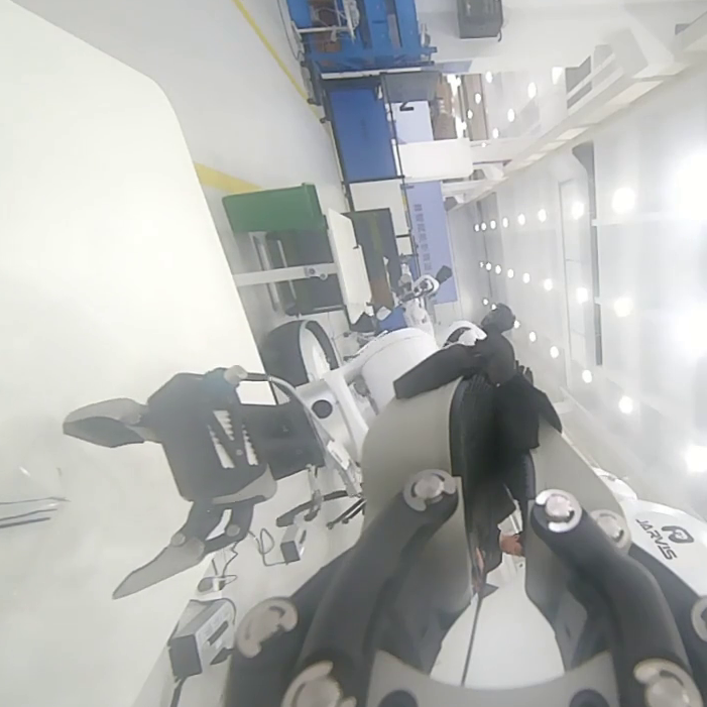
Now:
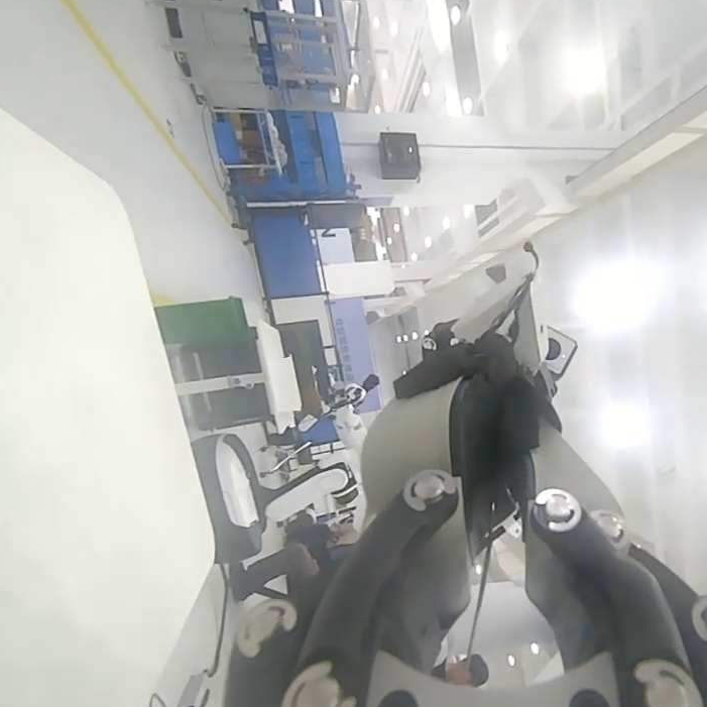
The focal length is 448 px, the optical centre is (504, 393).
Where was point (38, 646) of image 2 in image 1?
[121, 494]
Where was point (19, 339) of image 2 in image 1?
[74, 246]
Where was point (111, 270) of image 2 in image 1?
[158, 171]
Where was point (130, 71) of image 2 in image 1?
out of view
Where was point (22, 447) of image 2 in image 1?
[89, 340]
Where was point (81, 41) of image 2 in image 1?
out of view
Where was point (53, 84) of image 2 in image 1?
out of view
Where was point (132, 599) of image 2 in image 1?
hidden
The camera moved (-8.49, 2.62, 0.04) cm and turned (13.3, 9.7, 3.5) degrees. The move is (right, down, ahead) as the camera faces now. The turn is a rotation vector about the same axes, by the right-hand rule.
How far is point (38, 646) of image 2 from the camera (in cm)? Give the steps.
Match in image 1: (121, 494)
Lens distortion: small
Without the rotation = (121, 494) rotated by (-13.3, -9.7, -3.5) degrees = (-76, 681)
Disparity in x = -76 - 38 = -114 px
Pixels from centre = -76 - 504 = -580 px
Depth = (focal length · move right - pixels from centre · move ahead) / disparity = (448 · (-8.49) - (-580) · 0.04) / (-114) = (-3803.52 - (-23.2)) / (-114) = -3780.32 / (-114) = 33.2 cm
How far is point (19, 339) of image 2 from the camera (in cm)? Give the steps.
Match in image 1: (74, 246)
Lens distortion: small
Without the rotation = (74, 246) rotated by (-13.3, -9.7, -3.5) degrees = (-81, 369)
Disparity in x = -81 - 19 = -100 px
Pixels from centre = -81 - 504 = -585 px
Depth = (focal length · move right - pixels from centre · move ahead) / disparity = (448 · (-8.49) - (-585) · 0.04) / (-100) = (-3803.52 - (-23.4)) / (-100) = -3780.12 / (-100) = 37.8 cm
